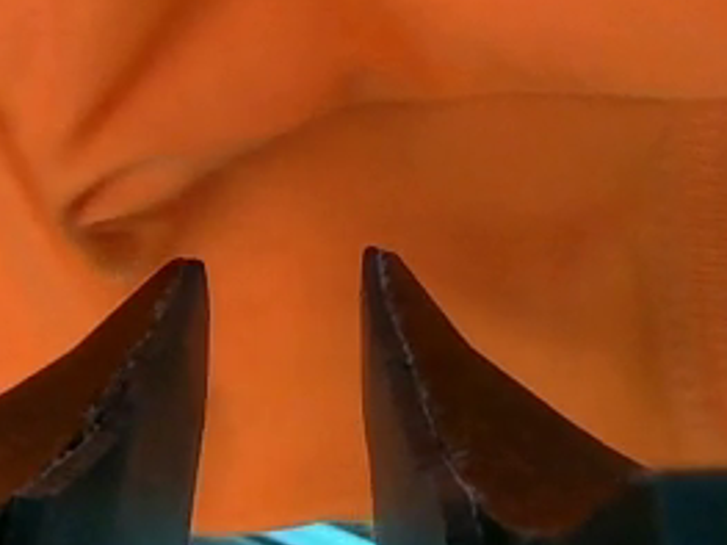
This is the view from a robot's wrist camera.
<question>Which is closer to where the photo was taken from, the spot at (355, 388) or the spot at (123, 535)?</question>
<answer>the spot at (123, 535)</answer>
<question>How far is the spot at (252, 1) from where the picture was taken? Use millimetres. A rough figure will do.</question>
<answer>around 164 mm</answer>
<question>does the spot at (78, 435) sit further than 200 mm away from the lens</question>
<answer>no</answer>
<question>In this image, which is closer: the spot at (521, 153) or the spot at (59, 441)?</question>
<answer>the spot at (59, 441)</answer>
